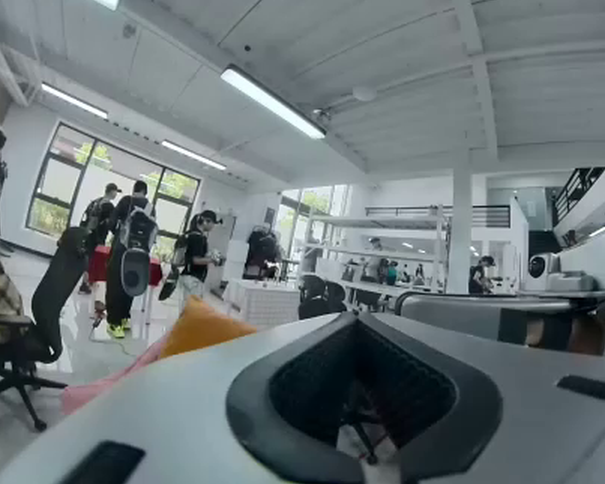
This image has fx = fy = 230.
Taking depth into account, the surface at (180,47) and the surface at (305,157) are 8.4 ft apart.
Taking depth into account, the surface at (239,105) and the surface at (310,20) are 5.2 ft apart.
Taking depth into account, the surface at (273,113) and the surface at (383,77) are 4.9 ft apart.
